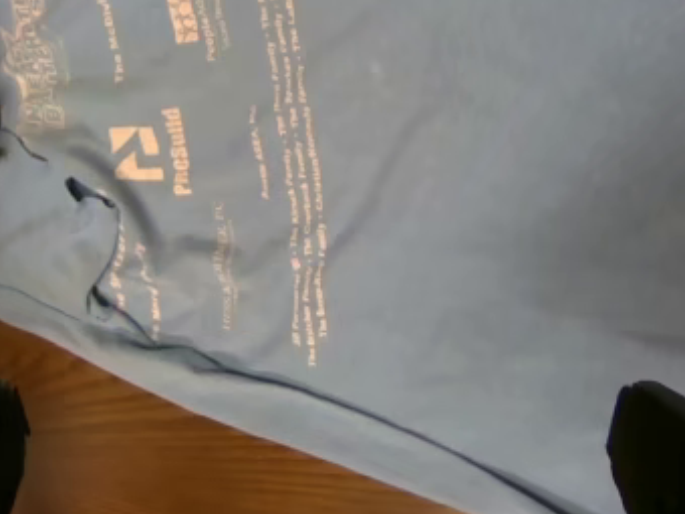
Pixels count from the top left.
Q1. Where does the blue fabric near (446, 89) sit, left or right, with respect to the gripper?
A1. Right

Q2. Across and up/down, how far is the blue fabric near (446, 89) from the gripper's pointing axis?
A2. 0.063m right and 0.025m down

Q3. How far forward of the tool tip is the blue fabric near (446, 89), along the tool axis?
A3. ~0.242m

